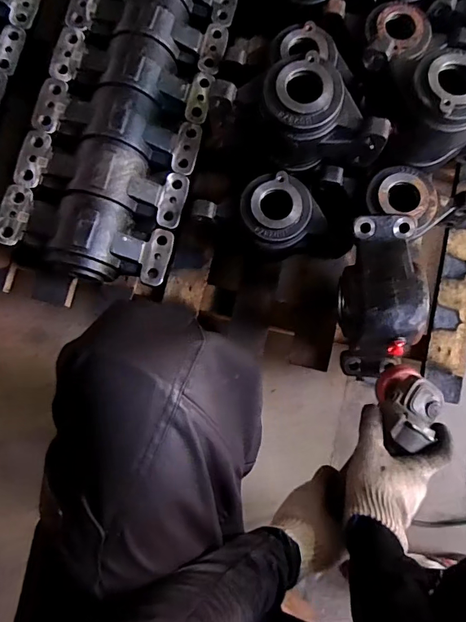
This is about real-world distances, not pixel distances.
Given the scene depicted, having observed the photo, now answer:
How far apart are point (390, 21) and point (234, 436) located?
0.63m

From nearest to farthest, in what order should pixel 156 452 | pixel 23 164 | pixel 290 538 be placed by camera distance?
pixel 156 452, pixel 290 538, pixel 23 164

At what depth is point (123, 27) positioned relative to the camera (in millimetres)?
620

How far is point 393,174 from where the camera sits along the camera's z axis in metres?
0.59

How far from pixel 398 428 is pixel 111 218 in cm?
45.9

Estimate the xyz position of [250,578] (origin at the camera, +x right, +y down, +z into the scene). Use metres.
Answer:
(0.016, 0.241, 0.382)

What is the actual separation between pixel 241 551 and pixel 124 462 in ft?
0.62

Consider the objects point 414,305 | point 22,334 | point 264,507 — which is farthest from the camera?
point 22,334

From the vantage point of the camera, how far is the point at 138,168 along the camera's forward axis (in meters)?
0.61

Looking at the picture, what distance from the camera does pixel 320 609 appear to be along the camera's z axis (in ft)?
2.28

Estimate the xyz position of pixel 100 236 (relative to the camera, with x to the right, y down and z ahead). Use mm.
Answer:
(-181, -102, 580)

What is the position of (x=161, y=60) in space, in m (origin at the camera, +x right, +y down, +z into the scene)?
(-0.106, -0.368, 0.622)

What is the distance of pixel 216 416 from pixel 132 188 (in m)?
0.41

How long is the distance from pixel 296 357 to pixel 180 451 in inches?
15.68

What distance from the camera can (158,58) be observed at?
2.037ft

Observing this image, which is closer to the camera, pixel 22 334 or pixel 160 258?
pixel 160 258

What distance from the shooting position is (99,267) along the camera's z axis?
23.52 inches

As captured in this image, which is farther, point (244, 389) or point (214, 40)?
point (214, 40)

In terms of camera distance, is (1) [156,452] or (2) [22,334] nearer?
(1) [156,452]

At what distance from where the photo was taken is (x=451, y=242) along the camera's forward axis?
2.229 ft

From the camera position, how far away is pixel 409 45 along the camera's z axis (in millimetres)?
622

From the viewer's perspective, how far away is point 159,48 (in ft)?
2.05

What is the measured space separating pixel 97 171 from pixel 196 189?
0.545 feet
